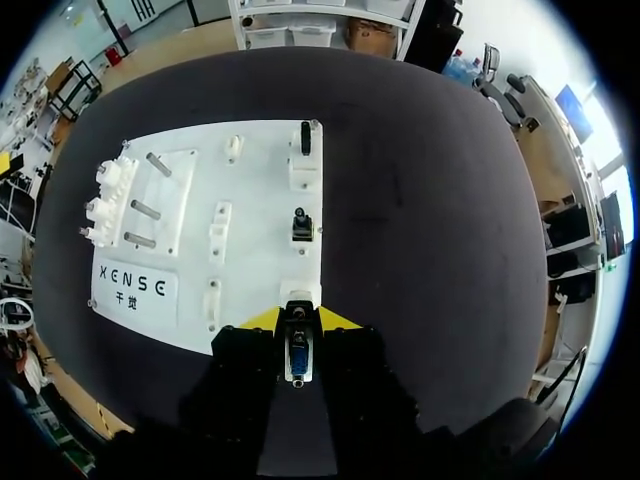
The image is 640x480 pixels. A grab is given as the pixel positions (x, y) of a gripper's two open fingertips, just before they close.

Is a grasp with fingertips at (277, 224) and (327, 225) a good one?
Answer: Yes

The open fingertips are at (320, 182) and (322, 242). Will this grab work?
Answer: No

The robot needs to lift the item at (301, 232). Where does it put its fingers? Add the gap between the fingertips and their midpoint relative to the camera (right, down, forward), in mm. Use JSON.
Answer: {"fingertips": [[280, 229], [324, 229]], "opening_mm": 38, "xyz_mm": [-5, -4, 184]}

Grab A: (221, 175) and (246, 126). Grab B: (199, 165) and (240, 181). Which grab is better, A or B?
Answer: A

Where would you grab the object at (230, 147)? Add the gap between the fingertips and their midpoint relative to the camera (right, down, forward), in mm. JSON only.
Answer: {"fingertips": [[221, 145], [249, 154]], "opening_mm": 38, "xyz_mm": [-78, -90, 205]}

